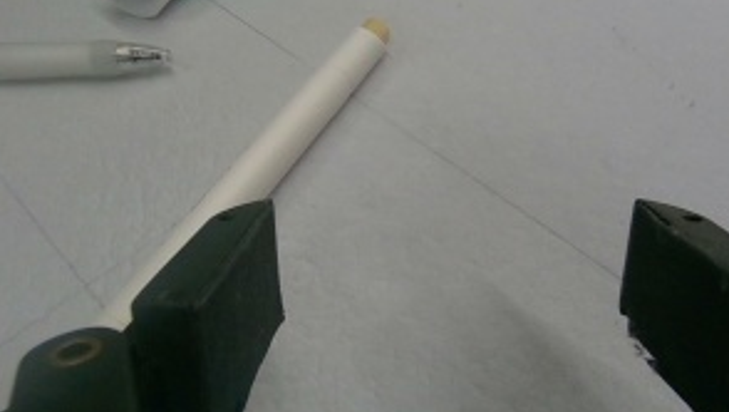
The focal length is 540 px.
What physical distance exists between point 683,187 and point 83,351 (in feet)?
0.49

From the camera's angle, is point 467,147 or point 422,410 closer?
point 422,410

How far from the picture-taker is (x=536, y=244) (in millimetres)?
140

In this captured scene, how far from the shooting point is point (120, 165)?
0.16 metres

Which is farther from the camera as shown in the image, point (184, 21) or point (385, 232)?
point (184, 21)

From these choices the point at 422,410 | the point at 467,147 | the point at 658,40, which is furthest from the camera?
the point at 658,40

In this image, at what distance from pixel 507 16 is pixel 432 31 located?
2.9 centimetres

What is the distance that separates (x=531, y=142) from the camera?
0.16 metres

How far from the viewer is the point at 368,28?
0.575ft

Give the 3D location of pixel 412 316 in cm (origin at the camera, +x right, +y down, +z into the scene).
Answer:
(1.2, 2.7, 13.1)

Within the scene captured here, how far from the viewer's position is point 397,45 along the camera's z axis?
188 mm

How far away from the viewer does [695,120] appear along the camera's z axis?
6.38 inches

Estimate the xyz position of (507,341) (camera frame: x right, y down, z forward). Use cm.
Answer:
(3.4, 3.2, 12.6)

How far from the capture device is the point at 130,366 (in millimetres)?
63

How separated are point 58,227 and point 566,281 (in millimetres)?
136

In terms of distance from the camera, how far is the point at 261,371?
0.13 m

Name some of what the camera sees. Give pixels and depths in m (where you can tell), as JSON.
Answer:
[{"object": "clear pen", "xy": [13, 58]}, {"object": "white stick", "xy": [278, 137], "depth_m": 0.151}]

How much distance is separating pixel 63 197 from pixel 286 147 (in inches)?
2.57
